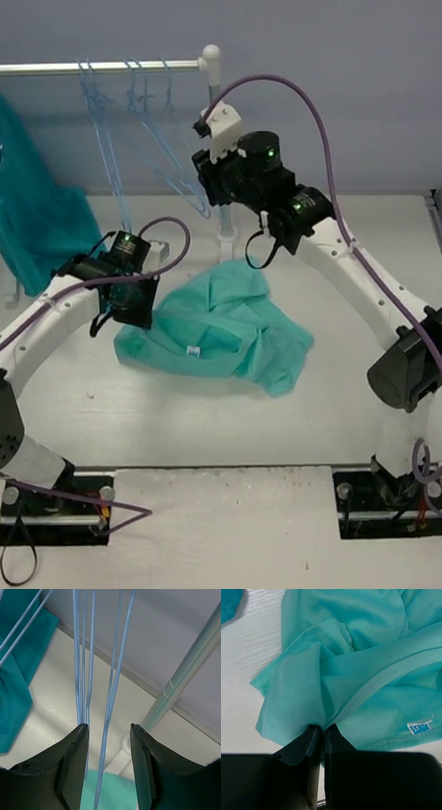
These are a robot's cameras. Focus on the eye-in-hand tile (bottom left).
1. What's the approach distance from the fingertips to the t-shirt located at [110, 800]?
About 3.4 centimeters.
2. side-to-side offset of the t-shirt located at [110, 800] from fingertips
0.4 centimeters to the right.
